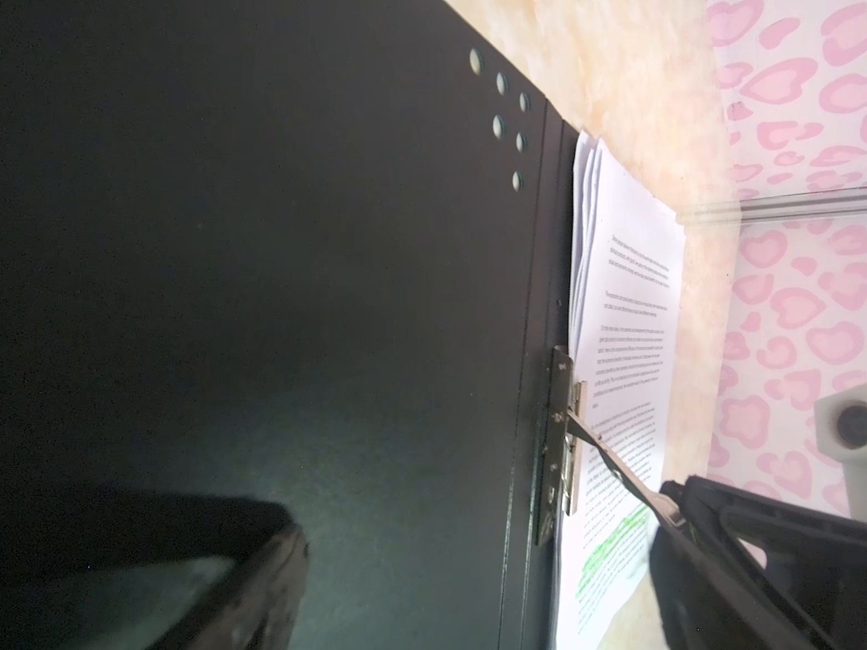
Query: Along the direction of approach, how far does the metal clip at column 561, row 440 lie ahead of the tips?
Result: approximately 3.4 in
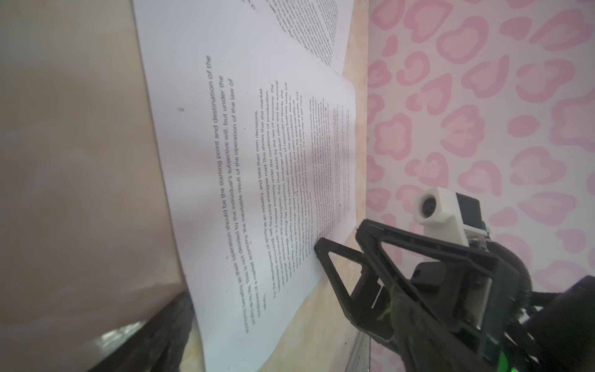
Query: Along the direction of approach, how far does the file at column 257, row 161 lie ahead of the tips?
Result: approximately 2.7 in
